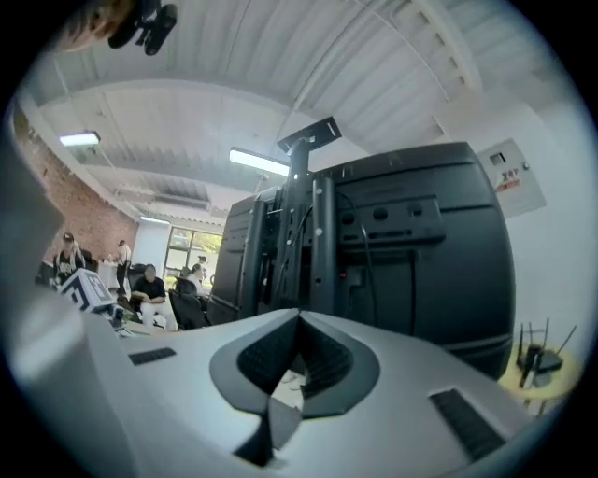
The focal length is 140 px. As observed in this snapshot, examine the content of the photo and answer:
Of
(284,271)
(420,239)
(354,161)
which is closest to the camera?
(420,239)

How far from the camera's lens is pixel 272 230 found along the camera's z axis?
0.414 meters

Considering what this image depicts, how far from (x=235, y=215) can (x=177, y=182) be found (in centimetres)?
316.0

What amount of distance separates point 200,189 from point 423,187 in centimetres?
380.4

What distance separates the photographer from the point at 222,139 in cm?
161.2

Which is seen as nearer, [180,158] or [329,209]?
[329,209]

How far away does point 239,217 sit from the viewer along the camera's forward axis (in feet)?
2.397

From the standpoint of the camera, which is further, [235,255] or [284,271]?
[235,255]

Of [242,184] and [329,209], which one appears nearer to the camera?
[329,209]

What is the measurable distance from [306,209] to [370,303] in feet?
0.912

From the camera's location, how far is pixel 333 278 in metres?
0.241

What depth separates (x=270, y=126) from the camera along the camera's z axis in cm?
146.7

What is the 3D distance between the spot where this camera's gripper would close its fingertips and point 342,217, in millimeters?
238

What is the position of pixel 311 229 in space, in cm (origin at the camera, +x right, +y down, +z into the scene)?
(3.1, -1.9, 33.7)

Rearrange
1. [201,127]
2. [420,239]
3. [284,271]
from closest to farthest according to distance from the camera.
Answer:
1. [420,239]
2. [284,271]
3. [201,127]

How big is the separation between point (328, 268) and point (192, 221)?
5.797 meters

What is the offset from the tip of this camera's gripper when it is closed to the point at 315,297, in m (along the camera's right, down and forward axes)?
(0.037, 0.055, 0.133)

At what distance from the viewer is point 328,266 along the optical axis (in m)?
0.245

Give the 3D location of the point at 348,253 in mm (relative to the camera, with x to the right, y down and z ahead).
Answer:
(109, 36, 295)

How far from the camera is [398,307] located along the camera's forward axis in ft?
0.843

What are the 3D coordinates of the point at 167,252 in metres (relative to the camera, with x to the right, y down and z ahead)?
(-4.932, 0.582, 4.179)

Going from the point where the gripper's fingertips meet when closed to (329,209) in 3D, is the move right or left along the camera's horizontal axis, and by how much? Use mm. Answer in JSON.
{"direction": "right", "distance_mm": 69}

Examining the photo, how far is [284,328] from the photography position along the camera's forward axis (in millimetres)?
86

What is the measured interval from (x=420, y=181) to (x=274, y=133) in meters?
1.850

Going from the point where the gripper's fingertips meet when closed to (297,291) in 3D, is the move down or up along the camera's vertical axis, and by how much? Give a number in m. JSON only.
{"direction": "down", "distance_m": 0.072}

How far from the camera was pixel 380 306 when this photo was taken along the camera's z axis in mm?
278

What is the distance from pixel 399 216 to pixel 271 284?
0.385m
